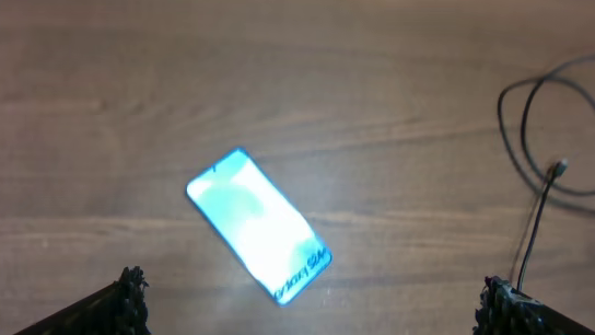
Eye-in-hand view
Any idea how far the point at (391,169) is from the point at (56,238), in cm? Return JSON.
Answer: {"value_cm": 35.3}
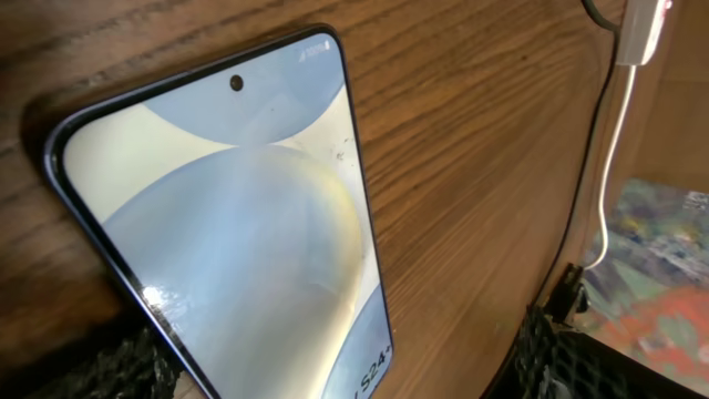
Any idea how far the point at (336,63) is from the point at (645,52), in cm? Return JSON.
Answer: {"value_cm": 40.1}
